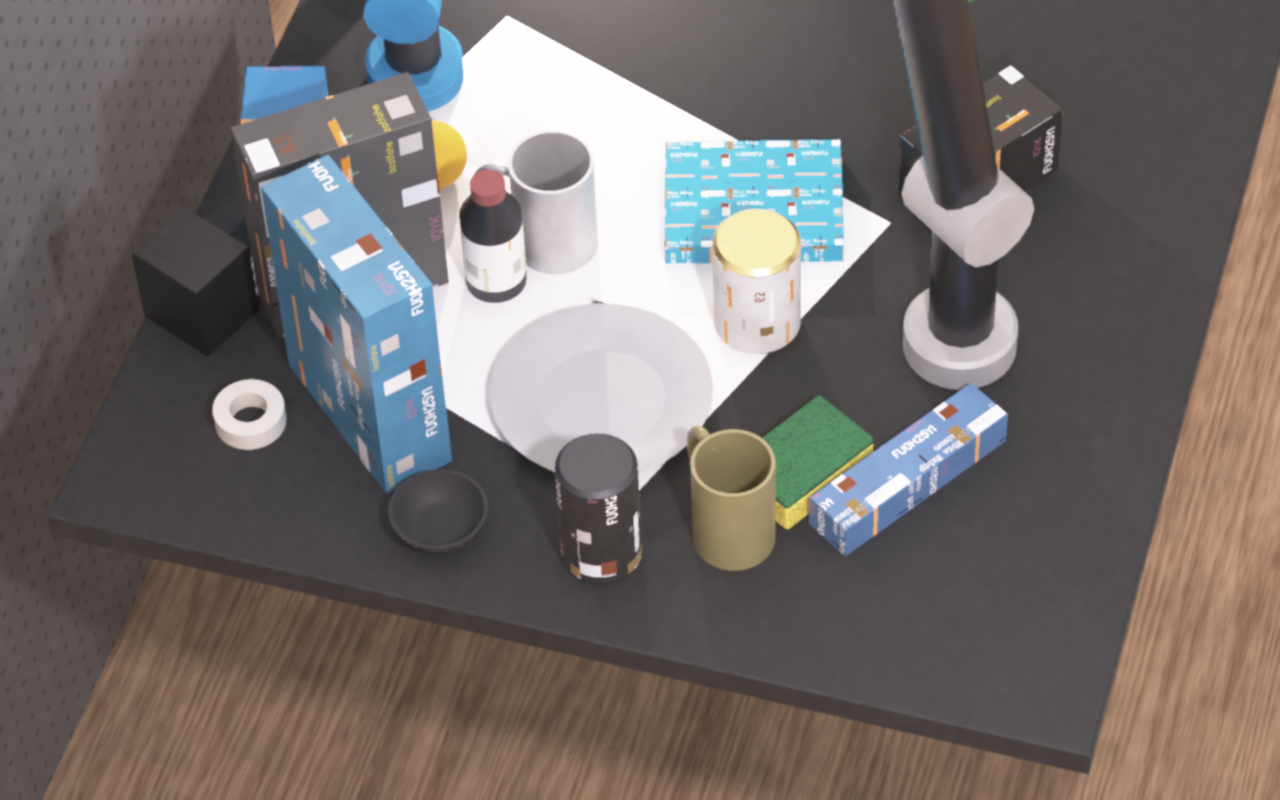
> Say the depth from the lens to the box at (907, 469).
3.1 m
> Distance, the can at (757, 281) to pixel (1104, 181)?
0.4 m
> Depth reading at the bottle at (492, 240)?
3.2 m
